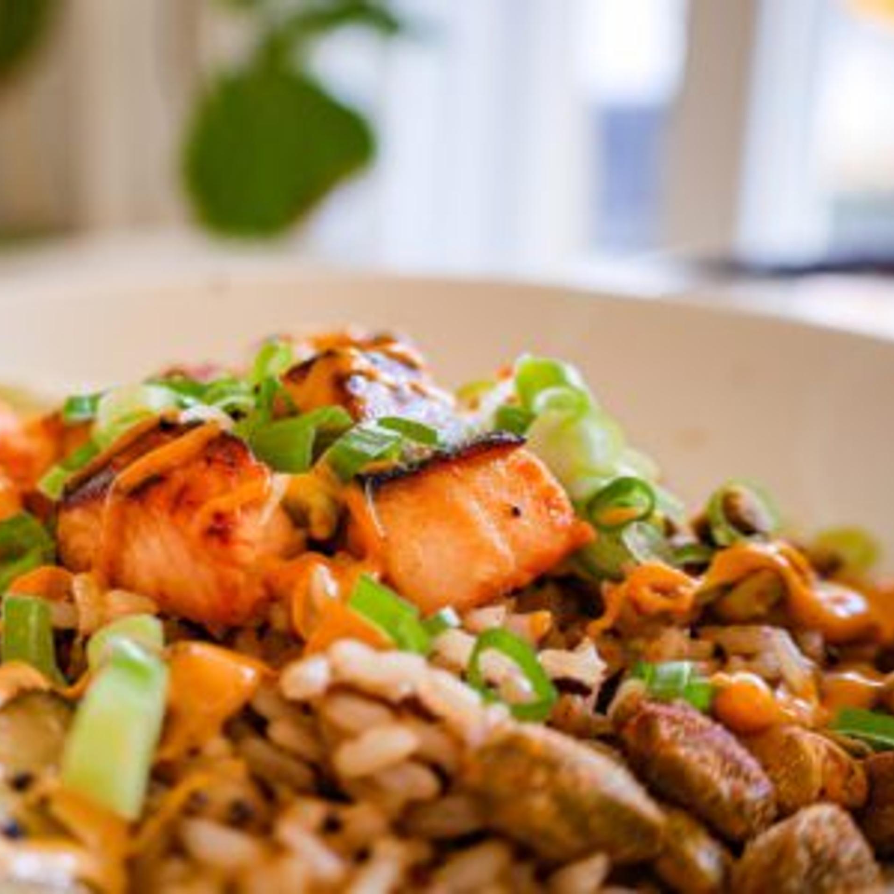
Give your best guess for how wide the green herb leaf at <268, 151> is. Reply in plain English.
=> 61 mm, roughly.
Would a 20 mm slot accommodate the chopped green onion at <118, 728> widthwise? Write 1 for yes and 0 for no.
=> 1
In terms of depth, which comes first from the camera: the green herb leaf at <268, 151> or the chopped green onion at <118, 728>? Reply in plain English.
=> The chopped green onion.
